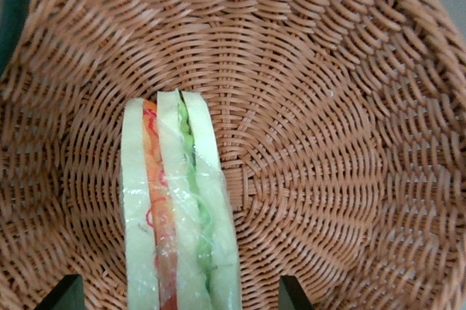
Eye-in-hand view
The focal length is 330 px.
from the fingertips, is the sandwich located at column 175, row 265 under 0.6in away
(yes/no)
no

